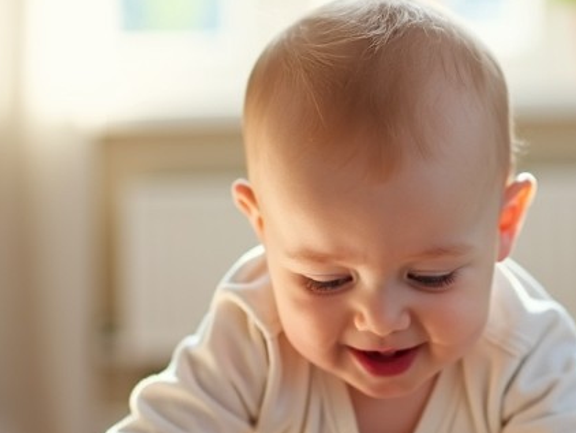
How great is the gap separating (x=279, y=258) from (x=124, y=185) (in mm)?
2427

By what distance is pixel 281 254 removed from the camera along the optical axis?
111 centimetres

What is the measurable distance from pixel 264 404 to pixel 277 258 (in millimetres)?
150

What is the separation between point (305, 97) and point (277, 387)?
0.25m

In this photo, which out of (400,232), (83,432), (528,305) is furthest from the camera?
(83,432)

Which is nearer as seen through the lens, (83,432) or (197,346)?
(197,346)

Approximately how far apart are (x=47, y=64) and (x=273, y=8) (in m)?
0.56

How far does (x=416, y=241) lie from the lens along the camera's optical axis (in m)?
1.05

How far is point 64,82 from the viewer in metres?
3.35

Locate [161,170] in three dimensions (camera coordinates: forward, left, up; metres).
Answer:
(3.51, 0.29, 0.10)

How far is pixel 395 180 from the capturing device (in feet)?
3.43

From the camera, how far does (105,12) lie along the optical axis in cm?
353

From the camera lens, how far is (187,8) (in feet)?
12.1

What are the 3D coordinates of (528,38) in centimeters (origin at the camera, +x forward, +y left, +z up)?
(358, -56, 42)

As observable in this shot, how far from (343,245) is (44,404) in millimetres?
2378

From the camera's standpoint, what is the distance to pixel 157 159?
3.51m

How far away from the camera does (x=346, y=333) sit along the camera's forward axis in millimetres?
1094

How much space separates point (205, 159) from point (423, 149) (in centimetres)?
246

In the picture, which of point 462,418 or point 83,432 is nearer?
point 462,418

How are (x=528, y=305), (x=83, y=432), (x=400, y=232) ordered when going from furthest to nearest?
(x=83, y=432)
(x=528, y=305)
(x=400, y=232)

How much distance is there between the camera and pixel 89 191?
11.0 feet

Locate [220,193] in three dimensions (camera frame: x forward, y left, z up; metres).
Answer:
(3.38, 0.15, 0.05)
